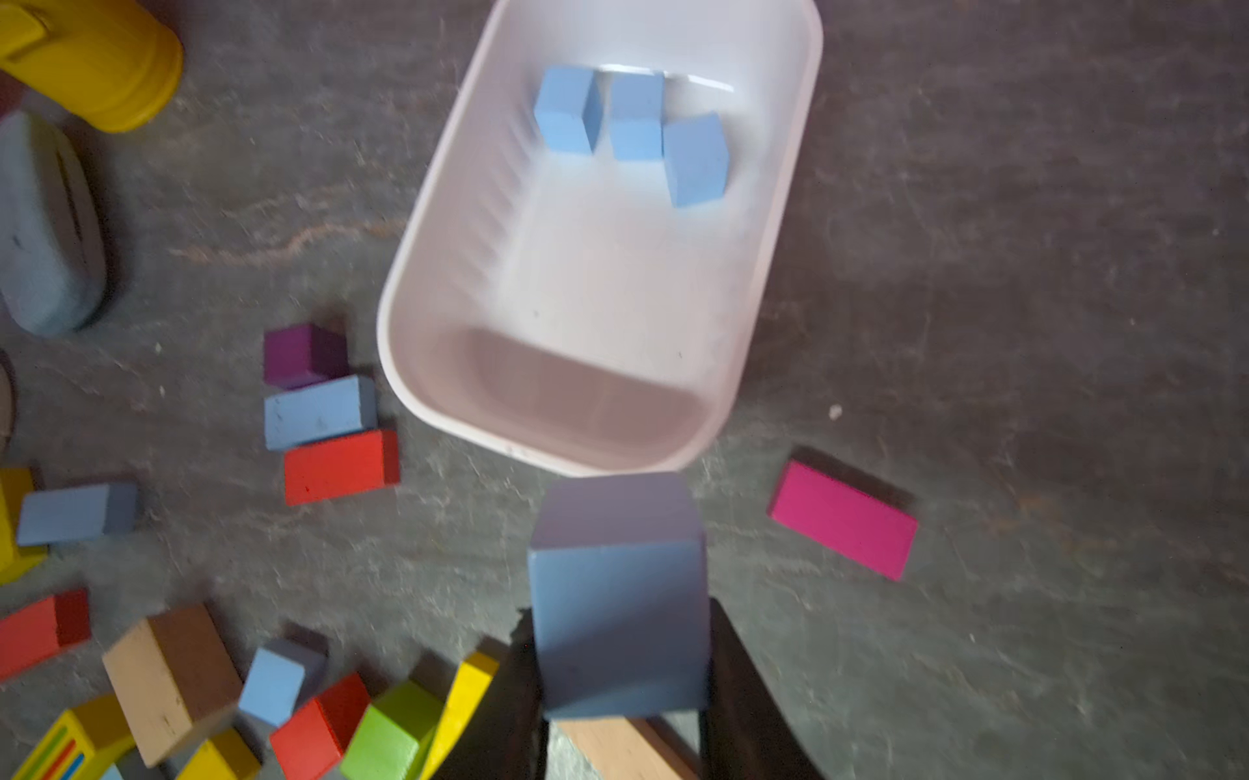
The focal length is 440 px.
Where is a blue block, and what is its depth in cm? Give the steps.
Pixel: (618, 545)
Endpoints: (532, 603), (707, 591)
Span in pixels = √((707 - 532)² + (603 - 591)²) = 175 px
Real span ≈ 2.9 cm
Distance from the camera = focal length · real span / span in pixels = 440 · 2.9 / 175 = 7.3 cm
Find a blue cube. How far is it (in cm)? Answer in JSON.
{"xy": [570, 101], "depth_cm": 24.7}
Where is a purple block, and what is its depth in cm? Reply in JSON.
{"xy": [306, 350], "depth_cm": 24.4}
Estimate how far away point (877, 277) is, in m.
0.24
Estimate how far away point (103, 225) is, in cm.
31.9
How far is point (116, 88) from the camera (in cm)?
31.1
